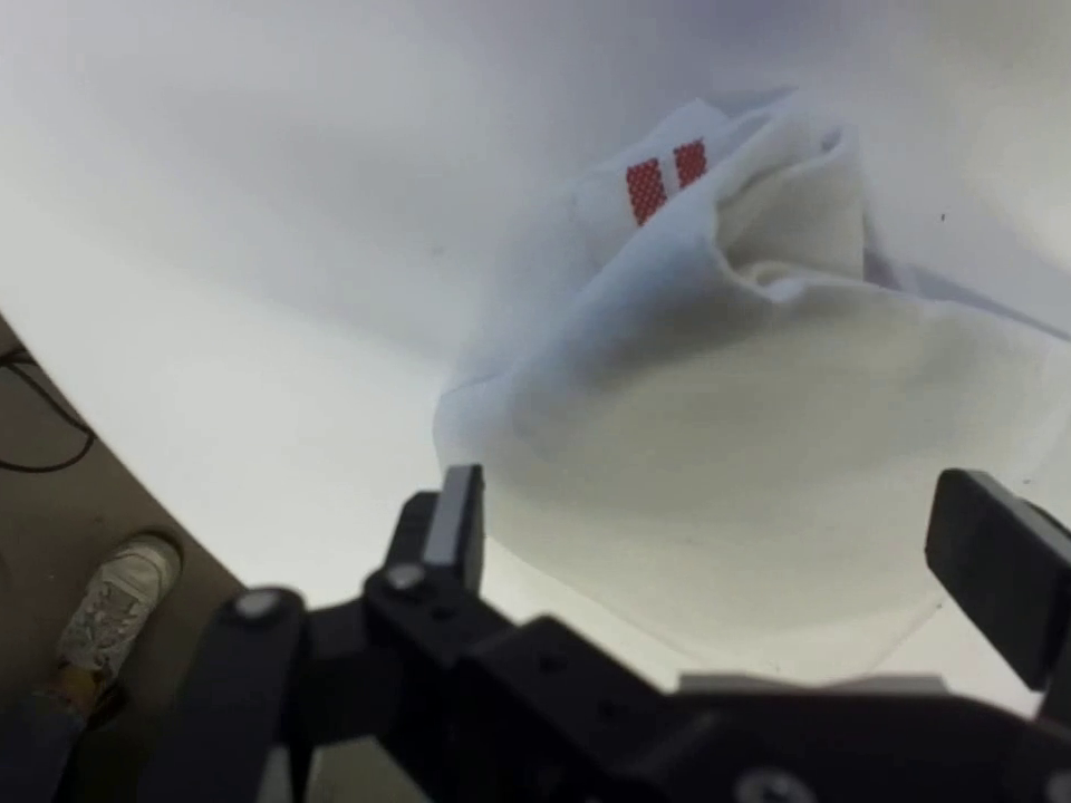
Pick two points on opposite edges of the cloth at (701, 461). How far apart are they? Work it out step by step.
Physical size ≈ 13.7 cm
Opposite edges: (597, 599), (870, 238)
Size in the image = sqrt((870 - 597)^2 + (599 - 238)^2) = 453 px
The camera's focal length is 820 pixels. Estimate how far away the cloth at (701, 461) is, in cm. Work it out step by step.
Depth = focal length * physical size / size in the image = 820 * 13.7 / 453 = 24.8 cm
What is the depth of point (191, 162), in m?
0.226
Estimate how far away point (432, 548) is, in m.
0.126
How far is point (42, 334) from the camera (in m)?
0.248
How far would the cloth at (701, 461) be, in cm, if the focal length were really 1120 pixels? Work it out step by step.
Depth = focal length * physical size / size in the image = 1120 * 13.7 / 453 = 33.9 cm
